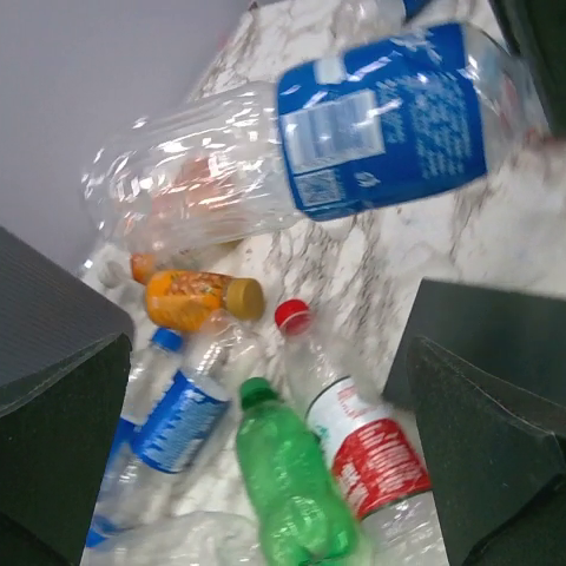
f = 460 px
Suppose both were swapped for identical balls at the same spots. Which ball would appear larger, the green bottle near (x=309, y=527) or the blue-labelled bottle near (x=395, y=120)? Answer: The blue-labelled bottle
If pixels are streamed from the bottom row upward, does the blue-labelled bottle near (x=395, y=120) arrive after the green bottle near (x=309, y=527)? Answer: Yes
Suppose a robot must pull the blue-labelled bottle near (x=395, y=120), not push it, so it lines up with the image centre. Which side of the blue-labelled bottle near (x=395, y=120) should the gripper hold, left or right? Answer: Left
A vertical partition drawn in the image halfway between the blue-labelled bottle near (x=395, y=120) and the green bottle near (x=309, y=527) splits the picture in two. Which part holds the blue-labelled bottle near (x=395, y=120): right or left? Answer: Right
